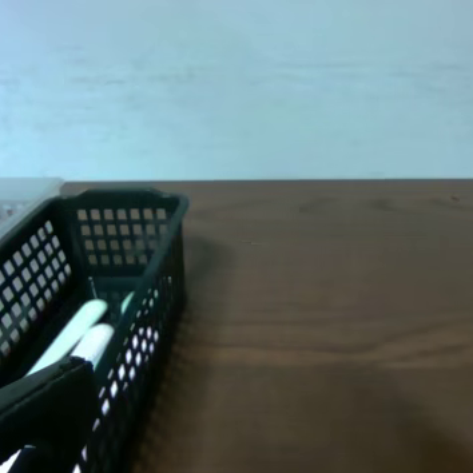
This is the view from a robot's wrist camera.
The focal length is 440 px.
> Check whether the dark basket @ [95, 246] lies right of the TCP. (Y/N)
N
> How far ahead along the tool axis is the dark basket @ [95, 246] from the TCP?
28.6 cm
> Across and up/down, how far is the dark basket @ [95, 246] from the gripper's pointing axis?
left: 18.6 cm, down: 10.0 cm
